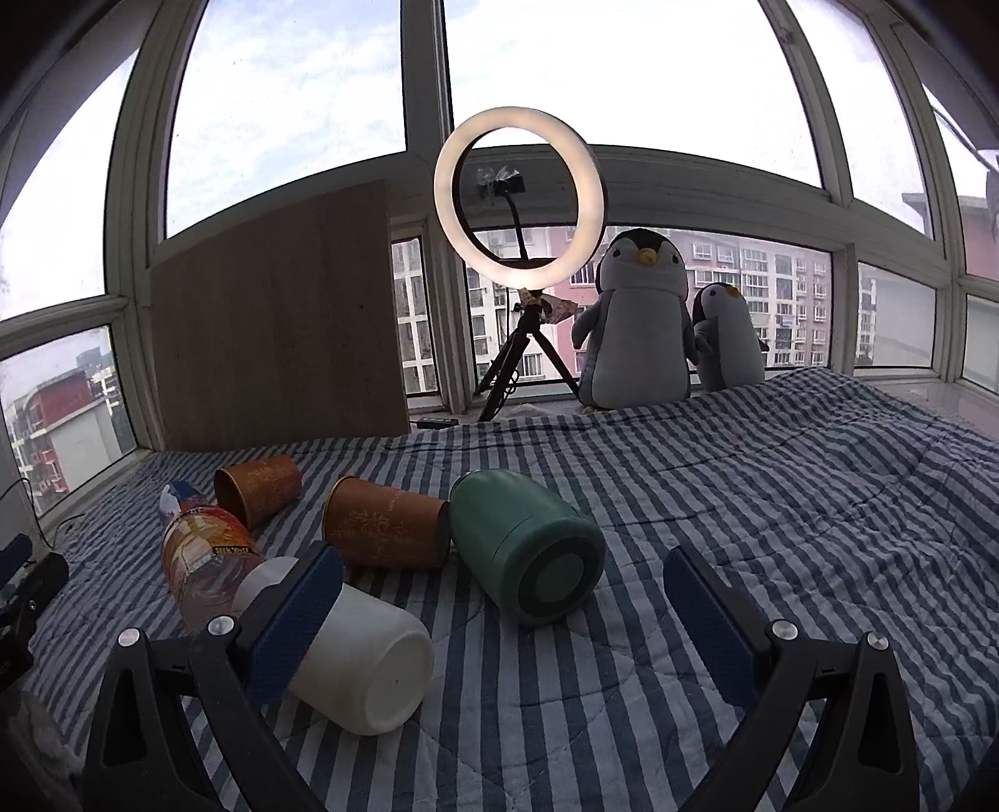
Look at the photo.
**Question:** Of the statements the white cup at 366,672 is nearer or the green cup at 536,556 is nearer, regarding closeness to the lens, which one holds?
**Answer:** the white cup is nearer

**Question:** Would the camera flash's light be weaker by the time it reached the white cup at 366,672 than at the brown cup at 379,525?
**Answer:** no

**Question:** Sliding the brown cup at 379,525 away from the green cup at 536,556? Push it left or right, as the camera sees it?
**Answer:** left

**Question:** In this frame rotated by 180 degrees, is the green cup at 536,556 to the left or right of the brown cup at 379,525?
**Answer:** left

